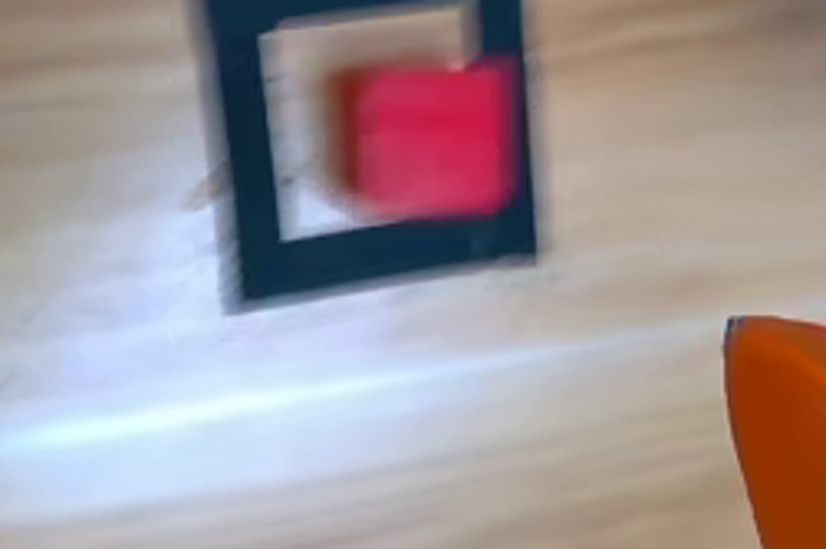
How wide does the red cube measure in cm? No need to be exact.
5
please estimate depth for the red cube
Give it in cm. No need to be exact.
35
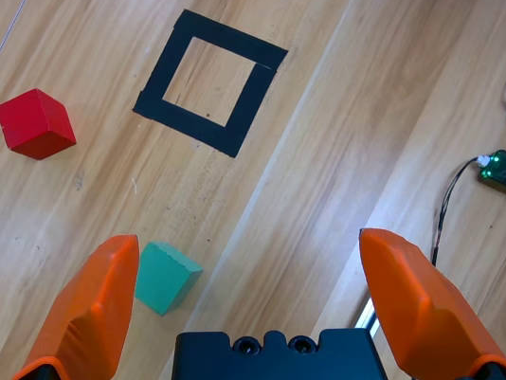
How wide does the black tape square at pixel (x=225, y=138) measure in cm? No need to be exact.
10
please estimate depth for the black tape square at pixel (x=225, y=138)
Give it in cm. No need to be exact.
32
